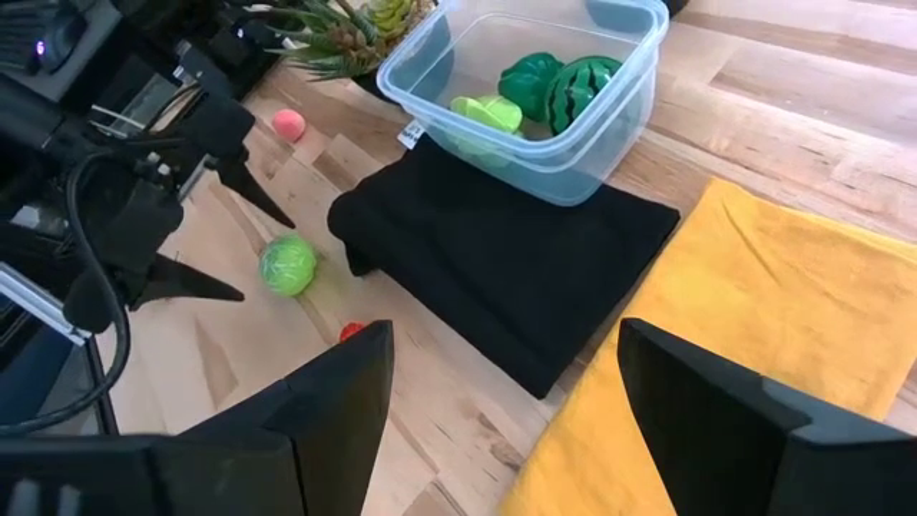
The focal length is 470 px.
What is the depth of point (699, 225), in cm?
26.8
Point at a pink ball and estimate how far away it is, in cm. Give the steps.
Location: (288, 119)
Edge pixels: (277, 112), (301, 136)
Span in pixels = √((301 - 277)² + (136 - 112)²) = 34 px
Actual span ≈ 3.5 cm
Depth = focal length × actual span / span in pixels = 470 × 3.5 / 34 = 48.4 cm
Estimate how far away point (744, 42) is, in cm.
32.1
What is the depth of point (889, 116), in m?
0.261
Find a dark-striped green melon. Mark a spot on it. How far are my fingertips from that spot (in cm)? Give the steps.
Where the fingertips would meet: at (513, 338), depth ≈ 10.9 cm
Dark-striped green melon: at (581, 79), depth ≈ 28.7 cm
Forward = object depth - fingertip depth = 28.7 - 10.9 = 17.8 cm
Right of the fingertips ≈ 6.0 cm
Down from the fingertips ≈ -13.0 cm
Straight-line distance = √(forward² + right² + down²) = √(17.8² + 6.0² + (-13.0)²) = 22.8 cm
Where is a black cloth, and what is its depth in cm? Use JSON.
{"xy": [520, 265], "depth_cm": 31.1}
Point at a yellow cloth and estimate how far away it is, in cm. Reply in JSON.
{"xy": [778, 285], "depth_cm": 24.2}
